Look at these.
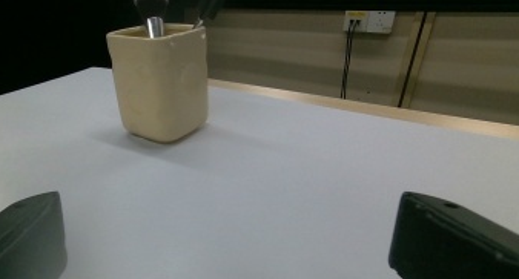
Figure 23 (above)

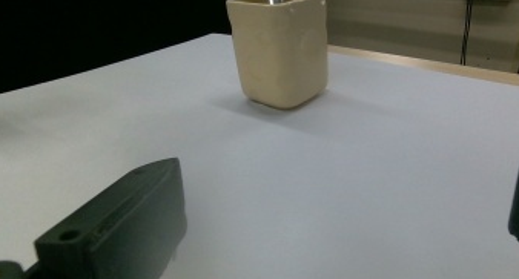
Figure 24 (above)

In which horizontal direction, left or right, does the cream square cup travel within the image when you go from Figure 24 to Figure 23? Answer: Left.
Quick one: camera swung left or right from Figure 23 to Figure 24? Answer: Left.
